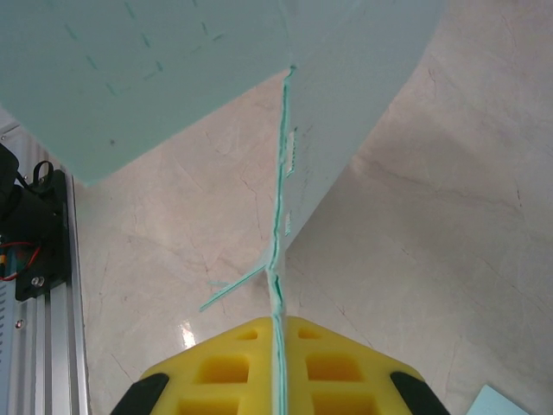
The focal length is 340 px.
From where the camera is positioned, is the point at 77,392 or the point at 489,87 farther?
the point at 489,87

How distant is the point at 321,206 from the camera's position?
0.361 metres

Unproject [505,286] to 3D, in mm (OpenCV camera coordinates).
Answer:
(190, 63, 273)

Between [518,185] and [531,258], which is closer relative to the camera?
[531,258]

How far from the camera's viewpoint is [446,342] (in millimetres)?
265

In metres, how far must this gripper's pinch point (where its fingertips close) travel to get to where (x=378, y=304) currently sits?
0.226

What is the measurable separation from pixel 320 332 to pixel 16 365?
43.1 centimetres

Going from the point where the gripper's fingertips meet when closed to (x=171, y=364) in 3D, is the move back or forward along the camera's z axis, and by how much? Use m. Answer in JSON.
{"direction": "back", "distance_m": 0.026}

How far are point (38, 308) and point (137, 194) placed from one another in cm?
17.7

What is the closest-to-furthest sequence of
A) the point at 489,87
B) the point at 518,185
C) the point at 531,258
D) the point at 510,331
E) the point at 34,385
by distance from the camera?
the point at 510,331 < the point at 531,258 < the point at 518,185 < the point at 34,385 < the point at 489,87

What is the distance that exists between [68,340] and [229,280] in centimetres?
19.0

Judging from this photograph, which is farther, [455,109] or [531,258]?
[455,109]

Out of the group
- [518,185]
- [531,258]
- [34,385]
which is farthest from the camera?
[34,385]

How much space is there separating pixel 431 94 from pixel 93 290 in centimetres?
45.5

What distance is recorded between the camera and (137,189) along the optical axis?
0.453 m

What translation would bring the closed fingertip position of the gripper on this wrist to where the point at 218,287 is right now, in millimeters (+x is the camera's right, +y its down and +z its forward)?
(-57, 45, 253)

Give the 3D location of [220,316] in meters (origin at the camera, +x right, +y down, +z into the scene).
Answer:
(-0.050, 0.104, 0.330)

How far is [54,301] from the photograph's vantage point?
39.8 cm

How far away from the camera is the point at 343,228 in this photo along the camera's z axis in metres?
0.340

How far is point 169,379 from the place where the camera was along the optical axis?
2.43 inches

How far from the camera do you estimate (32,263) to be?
1.386ft

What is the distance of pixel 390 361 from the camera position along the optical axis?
0.218 feet

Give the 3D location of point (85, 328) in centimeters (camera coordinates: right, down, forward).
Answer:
(-20.4, 13.1, 36.6)

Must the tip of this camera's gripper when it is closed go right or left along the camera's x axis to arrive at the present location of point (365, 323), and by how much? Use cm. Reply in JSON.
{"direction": "right", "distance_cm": 7.8}

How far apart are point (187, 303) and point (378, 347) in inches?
7.44

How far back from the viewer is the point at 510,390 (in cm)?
24.0

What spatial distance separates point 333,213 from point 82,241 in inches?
12.62
